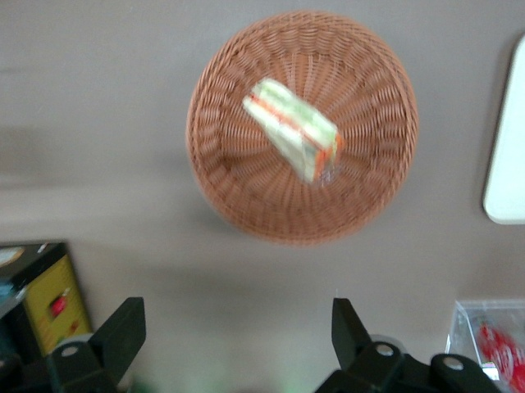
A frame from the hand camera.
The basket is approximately 29 cm in width.
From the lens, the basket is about 46 cm away.
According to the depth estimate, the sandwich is 35 cm from the camera.
